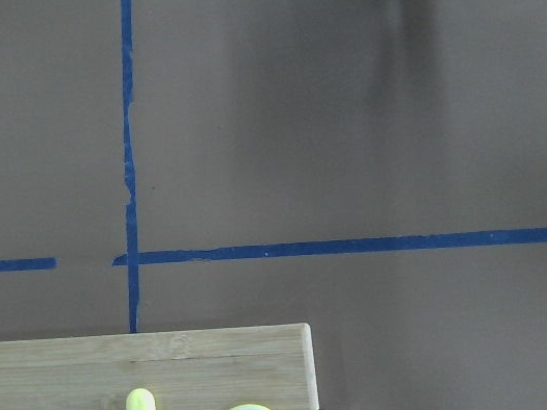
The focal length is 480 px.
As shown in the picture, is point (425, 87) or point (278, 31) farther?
point (278, 31)

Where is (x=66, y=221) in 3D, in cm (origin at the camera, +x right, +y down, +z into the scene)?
(-18.0, 1.4, 41.3)

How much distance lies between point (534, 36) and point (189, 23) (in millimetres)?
265

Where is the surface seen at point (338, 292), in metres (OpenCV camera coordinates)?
(0.049, 0.066, 0.361)

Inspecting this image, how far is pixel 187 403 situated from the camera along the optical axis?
36.0 cm

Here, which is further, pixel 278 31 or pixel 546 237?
pixel 278 31

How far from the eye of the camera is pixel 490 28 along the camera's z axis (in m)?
0.354

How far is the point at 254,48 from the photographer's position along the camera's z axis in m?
0.390

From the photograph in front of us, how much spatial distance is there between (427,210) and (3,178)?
36.5 centimetres

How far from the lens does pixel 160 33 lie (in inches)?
16.05

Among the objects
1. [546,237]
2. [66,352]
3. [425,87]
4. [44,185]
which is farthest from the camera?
[44,185]

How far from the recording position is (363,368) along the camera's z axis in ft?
1.157

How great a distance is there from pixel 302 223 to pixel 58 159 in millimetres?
223

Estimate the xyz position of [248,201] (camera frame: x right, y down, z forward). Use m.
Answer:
(-0.020, -0.003, 0.380)

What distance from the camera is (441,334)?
0.344m

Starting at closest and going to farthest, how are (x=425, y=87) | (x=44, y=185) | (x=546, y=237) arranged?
1. (x=546, y=237)
2. (x=425, y=87)
3. (x=44, y=185)

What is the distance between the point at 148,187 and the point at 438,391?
27.1 centimetres

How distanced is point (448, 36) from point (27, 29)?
36.5 centimetres

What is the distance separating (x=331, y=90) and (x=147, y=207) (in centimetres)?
17.7

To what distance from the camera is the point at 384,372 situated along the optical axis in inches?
13.76

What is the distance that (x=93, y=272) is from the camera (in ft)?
1.324

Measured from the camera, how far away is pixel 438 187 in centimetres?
35.2

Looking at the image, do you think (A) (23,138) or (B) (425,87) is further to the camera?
(A) (23,138)
